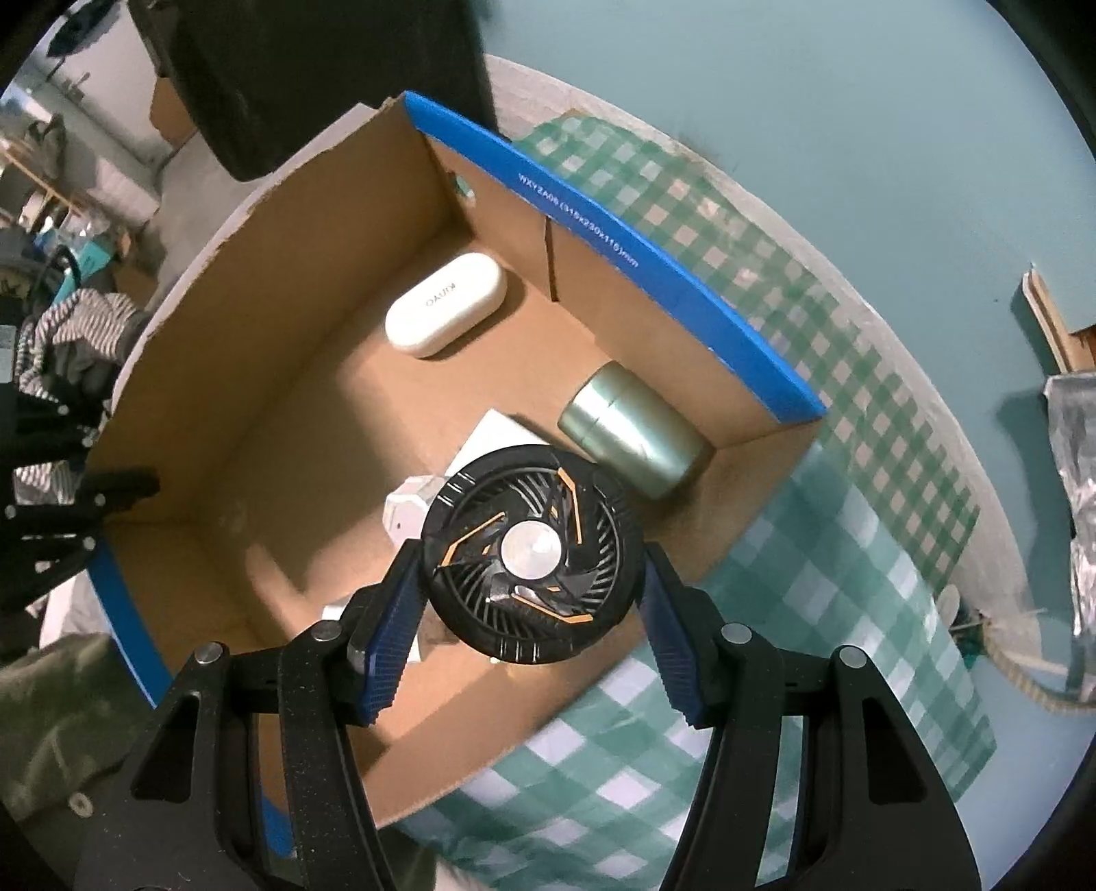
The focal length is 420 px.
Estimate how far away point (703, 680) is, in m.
0.064
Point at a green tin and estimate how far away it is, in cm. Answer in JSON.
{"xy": [634, 429], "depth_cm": 18.2}
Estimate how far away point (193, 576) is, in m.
0.208
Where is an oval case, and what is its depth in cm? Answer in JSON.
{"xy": [446, 306], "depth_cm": 21.2}
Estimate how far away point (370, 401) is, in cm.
23.6
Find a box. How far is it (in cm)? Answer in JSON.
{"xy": [275, 425], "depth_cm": 23.9}
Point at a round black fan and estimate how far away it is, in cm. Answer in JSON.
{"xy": [531, 556], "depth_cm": 10.3}
